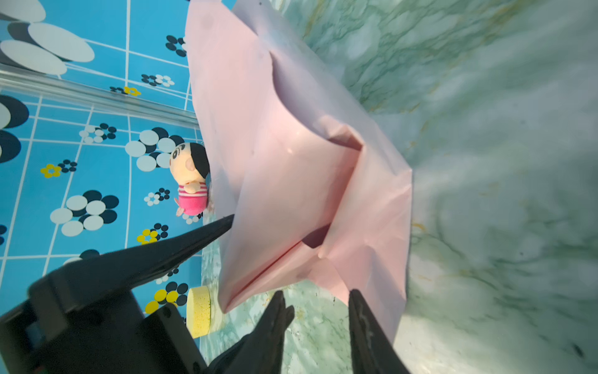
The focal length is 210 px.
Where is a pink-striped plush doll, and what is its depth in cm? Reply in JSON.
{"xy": [190, 165], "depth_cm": 50.9}
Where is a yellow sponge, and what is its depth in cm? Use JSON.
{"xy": [198, 299], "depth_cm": 47.0}
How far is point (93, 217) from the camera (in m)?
0.54
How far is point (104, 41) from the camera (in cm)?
44.1
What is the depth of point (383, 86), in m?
0.15
